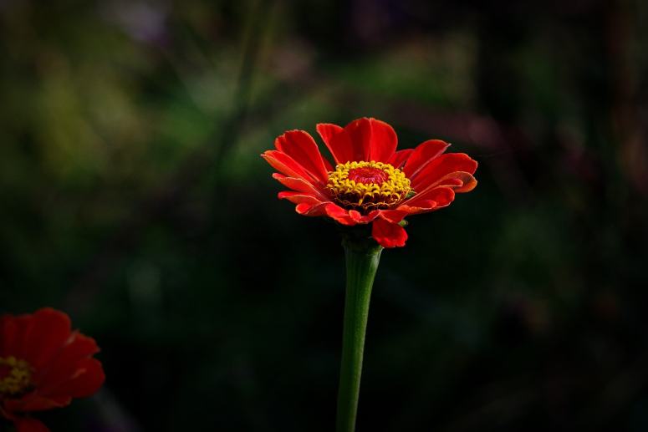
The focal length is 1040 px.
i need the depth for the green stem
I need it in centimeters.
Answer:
27.6
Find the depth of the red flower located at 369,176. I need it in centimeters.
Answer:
30.0
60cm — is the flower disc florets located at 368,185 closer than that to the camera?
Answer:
Yes
